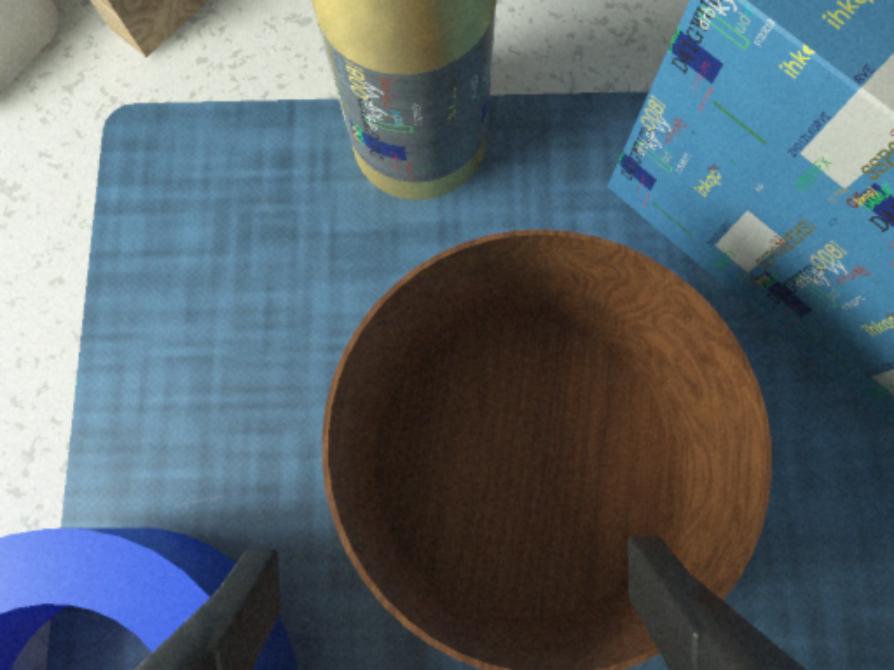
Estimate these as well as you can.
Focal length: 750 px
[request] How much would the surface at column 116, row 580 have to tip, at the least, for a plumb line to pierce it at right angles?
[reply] 0 degrees
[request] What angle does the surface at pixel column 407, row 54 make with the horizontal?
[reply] 90 degrees
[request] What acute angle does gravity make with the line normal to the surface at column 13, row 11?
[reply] 90 degrees
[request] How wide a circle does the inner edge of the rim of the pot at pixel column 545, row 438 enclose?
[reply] 105 millimeters
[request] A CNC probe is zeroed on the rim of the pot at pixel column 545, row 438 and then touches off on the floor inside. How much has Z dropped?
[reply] 67 millimeters
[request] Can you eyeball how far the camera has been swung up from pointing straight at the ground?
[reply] 14 degrees
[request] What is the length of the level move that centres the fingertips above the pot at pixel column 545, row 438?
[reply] 37 millimeters
